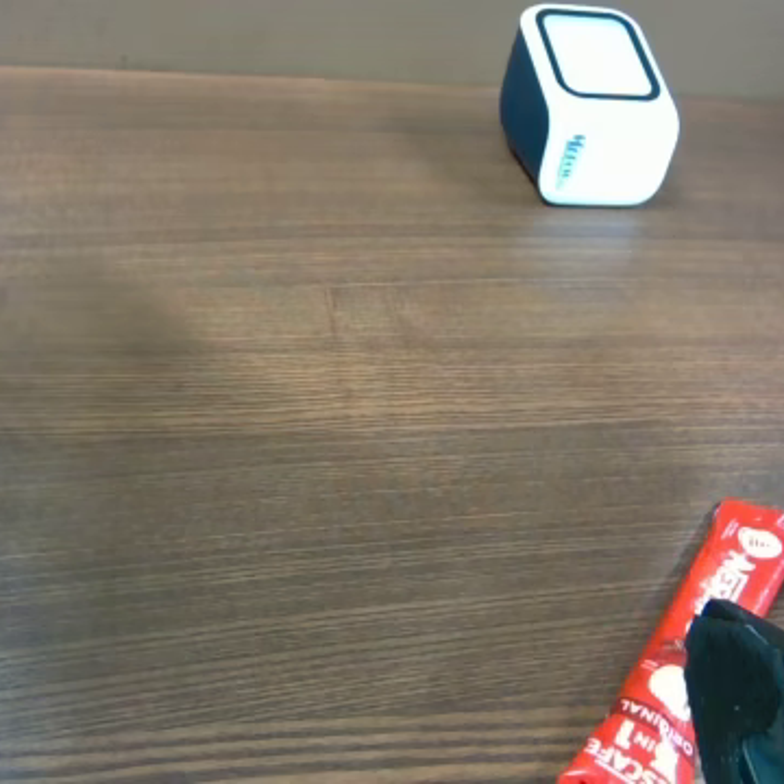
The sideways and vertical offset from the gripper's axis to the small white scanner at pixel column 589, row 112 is 15.9 cm to the right and 3.8 cm up.
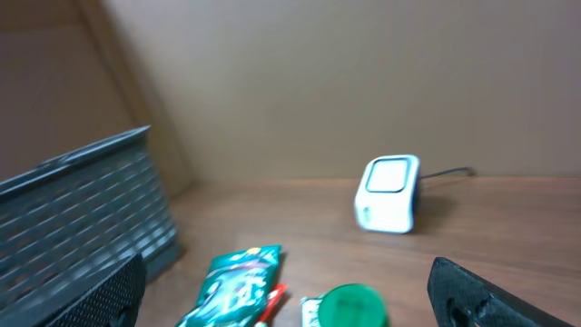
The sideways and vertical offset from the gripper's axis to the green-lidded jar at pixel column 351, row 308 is 5.9 cm to the right and 16.7 cm down.
